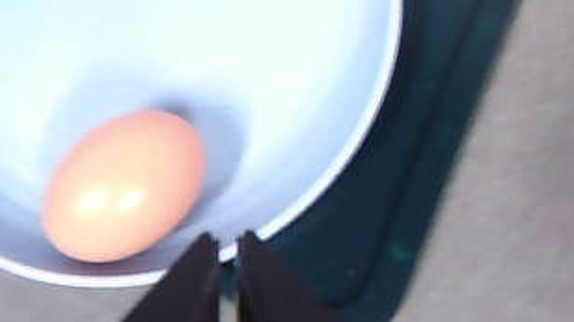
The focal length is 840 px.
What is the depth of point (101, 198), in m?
0.269
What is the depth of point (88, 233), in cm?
27.0
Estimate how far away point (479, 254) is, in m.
0.293
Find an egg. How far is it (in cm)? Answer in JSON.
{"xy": [127, 183], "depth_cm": 27.1}
